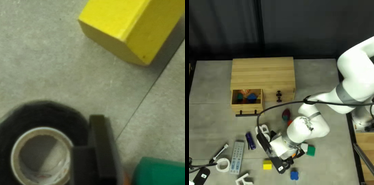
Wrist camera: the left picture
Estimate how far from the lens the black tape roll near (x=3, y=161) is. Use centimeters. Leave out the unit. 18.5
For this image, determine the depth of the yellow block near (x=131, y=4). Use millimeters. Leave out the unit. 186
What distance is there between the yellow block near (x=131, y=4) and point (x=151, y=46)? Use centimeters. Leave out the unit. 2.3
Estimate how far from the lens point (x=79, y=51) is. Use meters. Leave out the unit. 0.220
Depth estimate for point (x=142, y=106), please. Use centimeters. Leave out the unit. 22.7
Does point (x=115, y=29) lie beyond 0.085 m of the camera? Yes.
